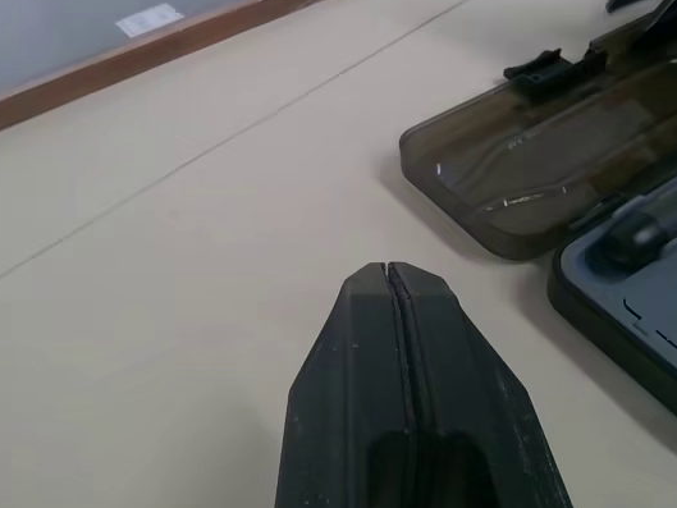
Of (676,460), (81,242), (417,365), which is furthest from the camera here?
(81,242)

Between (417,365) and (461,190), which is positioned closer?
(417,365)

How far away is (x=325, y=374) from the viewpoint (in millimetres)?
66

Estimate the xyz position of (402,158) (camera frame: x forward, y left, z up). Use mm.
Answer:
(226, -29, 43)

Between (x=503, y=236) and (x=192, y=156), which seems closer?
(x=503, y=236)

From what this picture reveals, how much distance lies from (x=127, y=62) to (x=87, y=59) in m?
0.025

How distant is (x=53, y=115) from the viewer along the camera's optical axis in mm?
305

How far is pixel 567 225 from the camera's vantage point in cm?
18.6

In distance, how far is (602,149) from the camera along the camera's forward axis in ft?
0.707

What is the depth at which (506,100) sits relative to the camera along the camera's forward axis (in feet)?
0.801

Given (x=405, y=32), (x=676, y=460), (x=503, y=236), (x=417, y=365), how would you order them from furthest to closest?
(x=405, y=32) > (x=503, y=236) > (x=676, y=460) > (x=417, y=365)

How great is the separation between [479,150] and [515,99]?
45 mm

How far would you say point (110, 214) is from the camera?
0.234 metres

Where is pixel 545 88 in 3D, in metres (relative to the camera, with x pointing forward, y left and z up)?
(0.245, -0.102, 0.082)

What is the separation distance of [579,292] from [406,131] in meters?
0.109

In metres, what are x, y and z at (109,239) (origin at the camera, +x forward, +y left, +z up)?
(0.222, 0.101, 0.006)

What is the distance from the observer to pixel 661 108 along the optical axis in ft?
0.750

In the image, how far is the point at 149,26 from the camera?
1.117 ft

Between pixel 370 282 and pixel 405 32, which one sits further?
pixel 405 32

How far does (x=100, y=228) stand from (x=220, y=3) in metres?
0.210

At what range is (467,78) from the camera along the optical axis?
10.61 inches

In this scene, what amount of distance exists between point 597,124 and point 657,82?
47 millimetres

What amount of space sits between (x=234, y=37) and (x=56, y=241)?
0.195 metres
